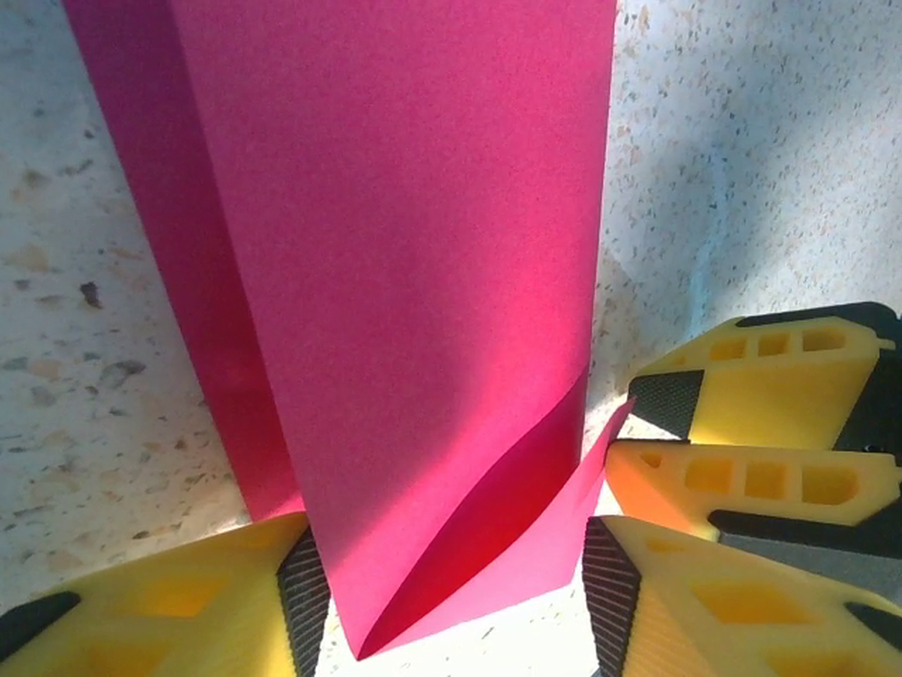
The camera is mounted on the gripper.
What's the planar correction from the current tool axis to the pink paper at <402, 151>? 0.9 cm to the left, 5.9 cm up
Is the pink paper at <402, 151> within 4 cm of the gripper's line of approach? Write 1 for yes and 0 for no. 0
